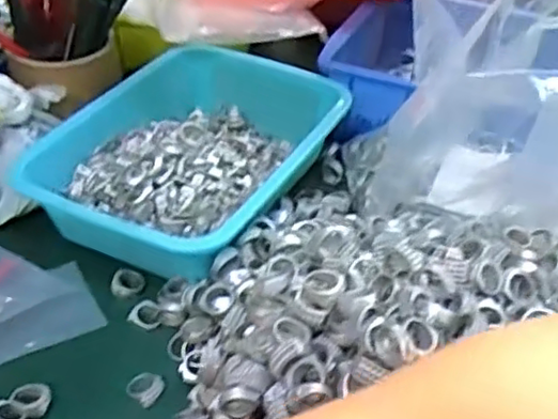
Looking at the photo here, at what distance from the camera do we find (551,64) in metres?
0.506

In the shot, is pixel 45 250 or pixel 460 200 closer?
pixel 460 200

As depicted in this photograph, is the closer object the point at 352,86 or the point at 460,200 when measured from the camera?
the point at 460,200

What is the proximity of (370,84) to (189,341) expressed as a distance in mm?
320

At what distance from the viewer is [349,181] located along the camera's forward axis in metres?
0.623

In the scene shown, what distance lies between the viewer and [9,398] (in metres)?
0.459

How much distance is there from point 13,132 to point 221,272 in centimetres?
22.9

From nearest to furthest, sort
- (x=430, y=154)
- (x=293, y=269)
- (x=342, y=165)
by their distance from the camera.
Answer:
(x=293, y=269), (x=430, y=154), (x=342, y=165)

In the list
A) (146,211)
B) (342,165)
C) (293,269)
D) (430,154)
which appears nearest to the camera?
(293,269)

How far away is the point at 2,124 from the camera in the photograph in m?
0.579

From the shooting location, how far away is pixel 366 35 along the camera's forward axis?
2.427ft

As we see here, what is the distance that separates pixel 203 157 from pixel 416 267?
211mm

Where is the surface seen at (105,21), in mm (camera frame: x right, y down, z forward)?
(-152, -163, 636)

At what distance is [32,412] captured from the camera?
1.460 ft

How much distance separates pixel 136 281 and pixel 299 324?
7.63 inches

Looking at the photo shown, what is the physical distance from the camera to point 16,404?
44.8 centimetres

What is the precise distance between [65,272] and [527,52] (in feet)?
1.258

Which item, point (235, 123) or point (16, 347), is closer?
point (16, 347)

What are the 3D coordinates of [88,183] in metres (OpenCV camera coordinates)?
(-0.142, -0.018, 0.527)

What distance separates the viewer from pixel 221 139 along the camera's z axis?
0.584 meters

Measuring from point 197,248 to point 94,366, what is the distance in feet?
0.419

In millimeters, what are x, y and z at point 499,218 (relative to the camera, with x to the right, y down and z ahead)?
(169, 7, 523)

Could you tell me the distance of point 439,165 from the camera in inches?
22.54
